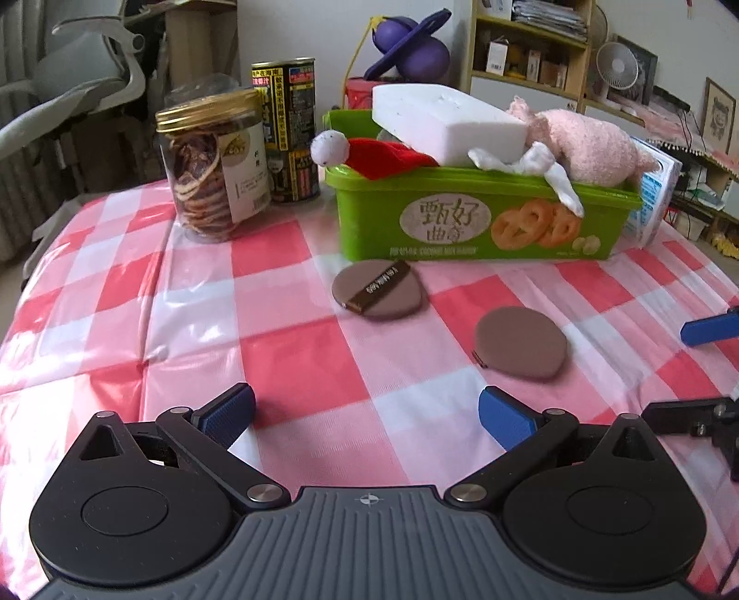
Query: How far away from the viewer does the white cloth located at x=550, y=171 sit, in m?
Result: 0.186 meters
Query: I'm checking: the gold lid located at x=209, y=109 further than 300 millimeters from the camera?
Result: No
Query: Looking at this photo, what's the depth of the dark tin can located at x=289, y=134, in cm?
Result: 25.1 centimeters
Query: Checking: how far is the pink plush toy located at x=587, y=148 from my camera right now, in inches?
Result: 7.1 inches
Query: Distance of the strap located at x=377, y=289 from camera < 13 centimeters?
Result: No
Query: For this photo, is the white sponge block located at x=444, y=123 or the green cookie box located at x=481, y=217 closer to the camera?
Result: The white sponge block
